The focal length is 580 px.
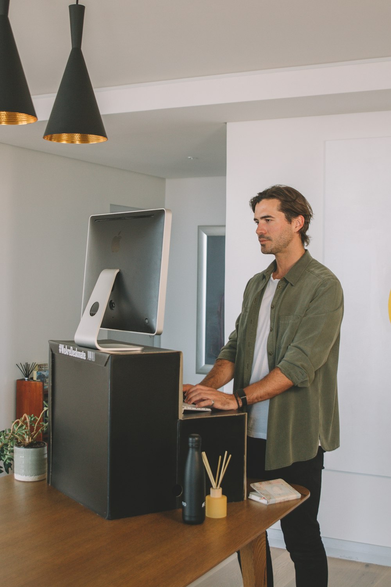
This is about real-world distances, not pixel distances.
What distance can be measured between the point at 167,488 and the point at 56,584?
1.68 feet

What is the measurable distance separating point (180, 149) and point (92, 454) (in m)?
3.47

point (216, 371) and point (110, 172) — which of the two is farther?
point (110, 172)

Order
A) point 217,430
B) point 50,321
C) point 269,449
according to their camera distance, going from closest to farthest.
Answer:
point 217,430, point 269,449, point 50,321

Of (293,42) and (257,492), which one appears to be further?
(293,42)

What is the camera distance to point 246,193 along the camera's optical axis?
3895 mm

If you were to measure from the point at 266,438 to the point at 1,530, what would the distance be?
1033 mm

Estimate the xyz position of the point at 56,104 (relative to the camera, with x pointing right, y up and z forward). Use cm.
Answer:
(-57, 78, 239)

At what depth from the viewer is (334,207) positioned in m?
3.66

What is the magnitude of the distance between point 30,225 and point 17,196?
10.3 inches

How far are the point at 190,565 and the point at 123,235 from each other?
1.01 m

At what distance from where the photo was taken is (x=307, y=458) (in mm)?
2164

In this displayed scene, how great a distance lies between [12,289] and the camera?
4.77 metres

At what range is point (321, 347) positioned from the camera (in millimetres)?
2109

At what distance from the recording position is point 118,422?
168 centimetres

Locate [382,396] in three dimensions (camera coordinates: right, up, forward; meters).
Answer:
(1.13, -0.62, 3.54)

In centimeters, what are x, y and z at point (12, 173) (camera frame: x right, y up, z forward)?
(-148, 97, 473)

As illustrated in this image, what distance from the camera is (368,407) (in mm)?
3562

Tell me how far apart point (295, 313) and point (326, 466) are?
181 cm

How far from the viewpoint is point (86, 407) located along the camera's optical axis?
1.81m

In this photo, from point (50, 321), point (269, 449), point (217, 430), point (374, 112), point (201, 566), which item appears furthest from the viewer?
point (50, 321)

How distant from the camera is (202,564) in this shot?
1410mm

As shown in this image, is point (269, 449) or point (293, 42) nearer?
point (269, 449)
